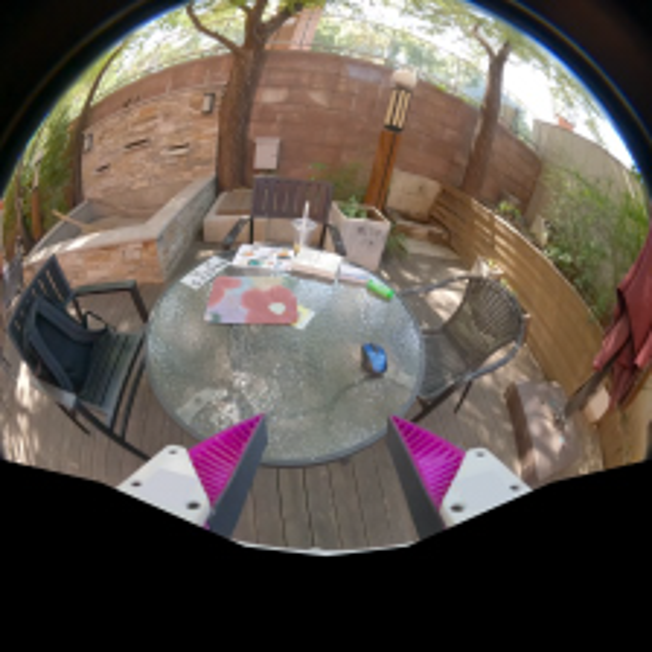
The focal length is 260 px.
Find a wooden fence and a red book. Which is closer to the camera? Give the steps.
Wooden fence: pixel (539, 277), depth ≈ 176.4 cm
Red book: pixel (257, 298), depth ≈ 70.2 cm
Comparison: 70.2 < 176.4
Answer: red book
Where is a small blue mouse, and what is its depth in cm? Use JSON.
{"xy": [374, 362], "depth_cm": 58.2}
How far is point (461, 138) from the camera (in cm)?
276.2
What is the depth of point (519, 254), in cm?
200.3
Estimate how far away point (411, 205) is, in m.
3.450
